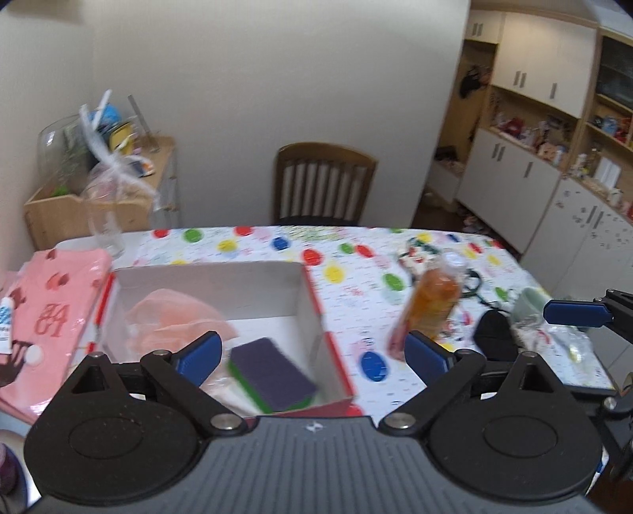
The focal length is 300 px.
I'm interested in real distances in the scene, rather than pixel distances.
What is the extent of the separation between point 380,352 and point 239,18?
3.838 ft

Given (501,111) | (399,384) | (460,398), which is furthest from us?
(501,111)

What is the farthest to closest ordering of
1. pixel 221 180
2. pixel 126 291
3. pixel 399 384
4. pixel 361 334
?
pixel 221 180, pixel 361 334, pixel 399 384, pixel 126 291

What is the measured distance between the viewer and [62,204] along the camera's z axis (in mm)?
479

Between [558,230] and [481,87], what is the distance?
179.7 cm

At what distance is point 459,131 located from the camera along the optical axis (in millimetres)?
2841

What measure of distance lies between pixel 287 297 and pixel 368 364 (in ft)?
0.524

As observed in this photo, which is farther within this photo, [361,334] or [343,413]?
[361,334]

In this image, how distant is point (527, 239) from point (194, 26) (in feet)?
8.543

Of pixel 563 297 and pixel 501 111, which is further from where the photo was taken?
pixel 501 111

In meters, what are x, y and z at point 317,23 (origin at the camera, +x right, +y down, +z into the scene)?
(0.018, -0.945, 0.884)

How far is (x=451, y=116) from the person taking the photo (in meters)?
2.800

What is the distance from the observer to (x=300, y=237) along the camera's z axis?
0.662m

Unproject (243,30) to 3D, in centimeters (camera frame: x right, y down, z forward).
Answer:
(-26.3, -87.1, 83.2)

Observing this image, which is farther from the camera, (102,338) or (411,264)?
(411,264)

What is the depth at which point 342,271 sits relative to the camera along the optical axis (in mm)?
589

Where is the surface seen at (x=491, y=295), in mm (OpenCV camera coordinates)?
(421, 77, 606)

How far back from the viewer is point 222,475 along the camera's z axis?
0.131 ft

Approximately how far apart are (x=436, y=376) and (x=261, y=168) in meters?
1.245

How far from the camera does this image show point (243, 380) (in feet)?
1.086

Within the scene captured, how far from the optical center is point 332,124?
119.3 cm

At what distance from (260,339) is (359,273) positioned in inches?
10.92

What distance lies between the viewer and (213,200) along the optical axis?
1.249 metres
